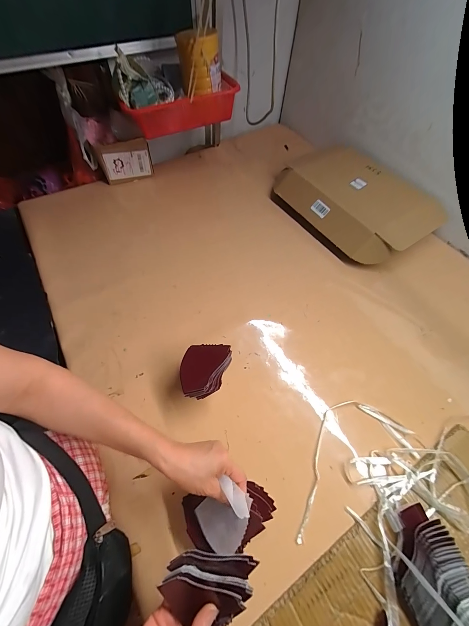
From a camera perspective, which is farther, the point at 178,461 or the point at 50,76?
the point at 50,76

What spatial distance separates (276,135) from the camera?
1012 millimetres

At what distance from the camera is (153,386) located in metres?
0.49

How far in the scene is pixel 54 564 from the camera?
0.27 m

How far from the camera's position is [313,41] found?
81.6 cm

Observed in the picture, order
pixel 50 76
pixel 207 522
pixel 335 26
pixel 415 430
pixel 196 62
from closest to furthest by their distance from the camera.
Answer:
pixel 207 522 → pixel 415 430 → pixel 196 62 → pixel 50 76 → pixel 335 26

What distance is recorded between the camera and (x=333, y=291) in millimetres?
636

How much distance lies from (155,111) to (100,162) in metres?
0.26

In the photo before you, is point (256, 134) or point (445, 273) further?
point (256, 134)

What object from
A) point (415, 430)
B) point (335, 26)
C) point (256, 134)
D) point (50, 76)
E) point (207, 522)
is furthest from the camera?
point (256, 134)

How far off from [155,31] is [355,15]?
2.066 feet

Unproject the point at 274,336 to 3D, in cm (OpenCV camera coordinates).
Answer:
(9.2, 5.4, 56.7)

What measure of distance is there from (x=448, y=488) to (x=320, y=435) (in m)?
0.22

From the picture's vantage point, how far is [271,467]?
1.444 ft

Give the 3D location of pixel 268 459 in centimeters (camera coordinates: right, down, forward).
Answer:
(6.1, 26.3, 44.6)

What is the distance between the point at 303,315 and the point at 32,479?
0.54 metres

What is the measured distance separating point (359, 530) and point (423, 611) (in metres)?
0.10

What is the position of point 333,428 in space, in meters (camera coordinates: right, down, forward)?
(0.190, 0.221, 0.475)

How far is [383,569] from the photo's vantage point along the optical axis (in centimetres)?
36.9

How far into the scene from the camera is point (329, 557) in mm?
379

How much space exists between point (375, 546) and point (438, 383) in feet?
1.11

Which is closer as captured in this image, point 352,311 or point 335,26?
point 352,311

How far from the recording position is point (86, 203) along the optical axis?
0.78 meters
